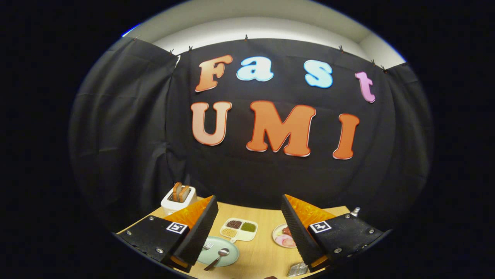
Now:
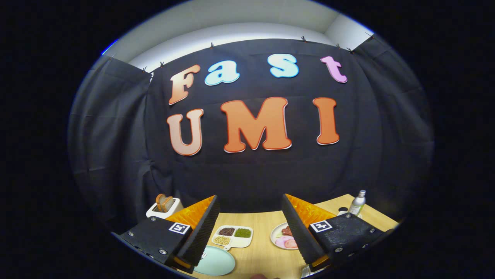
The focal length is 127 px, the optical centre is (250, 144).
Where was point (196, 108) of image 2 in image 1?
[224, 101]
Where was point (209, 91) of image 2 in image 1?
[239, 85]
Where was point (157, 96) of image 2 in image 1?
[183, 80]
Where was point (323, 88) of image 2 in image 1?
[351, 104]
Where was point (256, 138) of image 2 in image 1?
[279, 141]
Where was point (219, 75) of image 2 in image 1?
[252, 71]
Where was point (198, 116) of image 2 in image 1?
[225, 109]
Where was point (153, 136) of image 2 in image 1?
[173, 121]
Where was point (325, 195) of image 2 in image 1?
[325, 203]
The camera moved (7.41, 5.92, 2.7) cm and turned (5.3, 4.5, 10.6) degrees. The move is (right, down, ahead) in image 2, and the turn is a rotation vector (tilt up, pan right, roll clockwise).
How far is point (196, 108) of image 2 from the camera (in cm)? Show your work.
Match in image 1: (224, 101)
Lens distortion: too large to triangulate
Estimated depth ≈ 72.3 cm
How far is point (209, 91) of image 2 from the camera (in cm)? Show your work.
Match in image 1: (239, 85)
Lens distortion: too large to triangulate
Estimated depth ≈ 70.1 cm
